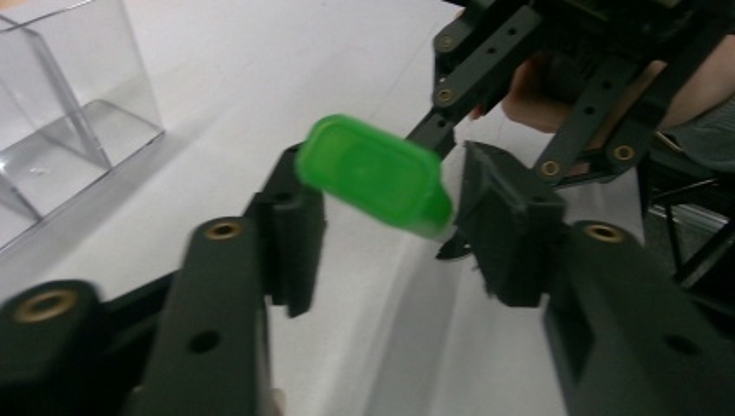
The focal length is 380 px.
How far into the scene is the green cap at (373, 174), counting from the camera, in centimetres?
7.9

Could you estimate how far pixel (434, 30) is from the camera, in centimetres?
38.4

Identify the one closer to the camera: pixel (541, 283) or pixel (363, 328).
pixel (541, 283)

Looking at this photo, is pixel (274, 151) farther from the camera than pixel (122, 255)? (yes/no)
Yes.

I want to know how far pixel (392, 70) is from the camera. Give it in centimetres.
32.3

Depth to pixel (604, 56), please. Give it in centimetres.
14.1

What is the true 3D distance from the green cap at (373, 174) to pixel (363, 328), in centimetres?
11.8

